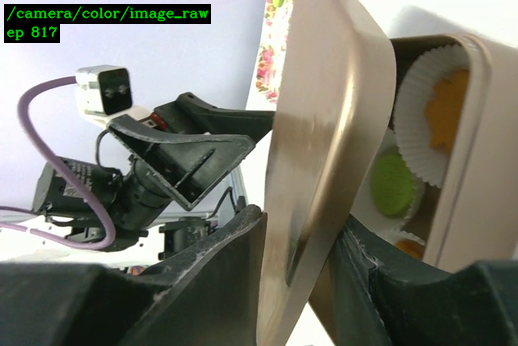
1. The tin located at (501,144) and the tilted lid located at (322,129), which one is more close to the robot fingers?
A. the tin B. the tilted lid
B. the tilted lid
